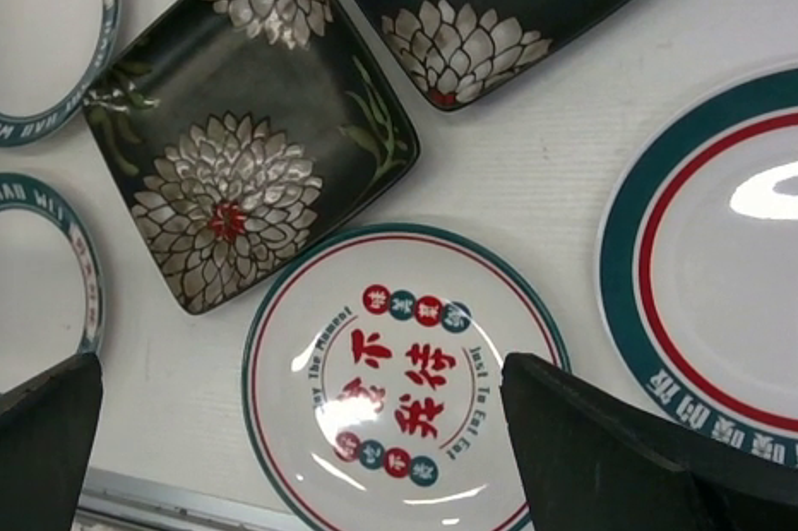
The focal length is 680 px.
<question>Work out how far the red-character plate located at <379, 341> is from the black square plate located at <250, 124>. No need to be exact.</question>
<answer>About 163mm.</answer>
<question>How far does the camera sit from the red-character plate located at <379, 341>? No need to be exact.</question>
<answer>About 411mm.</answer>
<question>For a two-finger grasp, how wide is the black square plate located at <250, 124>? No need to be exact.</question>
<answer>About 191mm.</answer>
